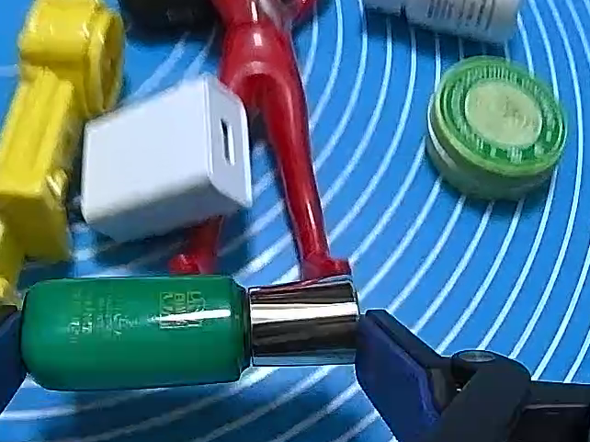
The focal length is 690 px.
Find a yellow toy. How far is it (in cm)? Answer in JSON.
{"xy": [43, 137], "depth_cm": 20.4}
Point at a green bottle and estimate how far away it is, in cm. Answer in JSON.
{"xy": [135, 330], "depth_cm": 13.4}
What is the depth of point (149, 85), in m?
0.255
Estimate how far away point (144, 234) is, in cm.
20.6
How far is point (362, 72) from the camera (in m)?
0.252
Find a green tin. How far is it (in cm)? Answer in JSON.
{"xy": [498, 128], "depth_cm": 21.1}
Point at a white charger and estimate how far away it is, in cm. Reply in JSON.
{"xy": [167, 160], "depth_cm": 19.1}
